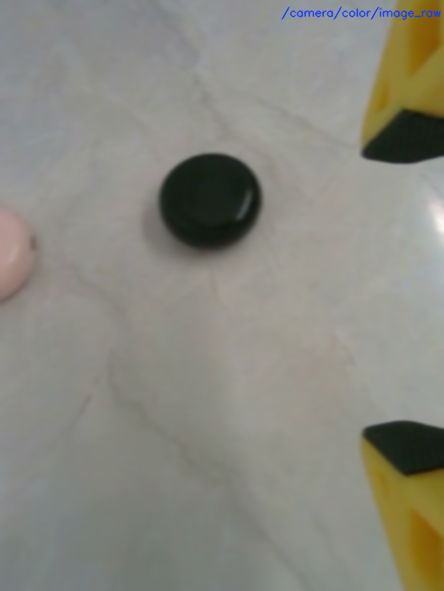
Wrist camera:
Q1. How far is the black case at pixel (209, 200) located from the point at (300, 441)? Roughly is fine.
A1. 11 centimetres

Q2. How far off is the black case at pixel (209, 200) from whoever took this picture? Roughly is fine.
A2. 19 centimetres

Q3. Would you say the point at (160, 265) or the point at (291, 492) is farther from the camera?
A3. the point at (160, 265)

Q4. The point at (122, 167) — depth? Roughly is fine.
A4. 23 centimetres

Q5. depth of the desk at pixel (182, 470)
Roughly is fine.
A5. 17 centimetres

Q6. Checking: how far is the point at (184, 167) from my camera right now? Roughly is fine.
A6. 20 centimetres

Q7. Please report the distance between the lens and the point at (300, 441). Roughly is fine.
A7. 17 centimetres

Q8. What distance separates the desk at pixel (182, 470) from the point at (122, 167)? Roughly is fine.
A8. 16 centimetres

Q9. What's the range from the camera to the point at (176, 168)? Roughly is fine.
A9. 20 centimetres

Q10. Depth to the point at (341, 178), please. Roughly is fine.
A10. 21 centimetres

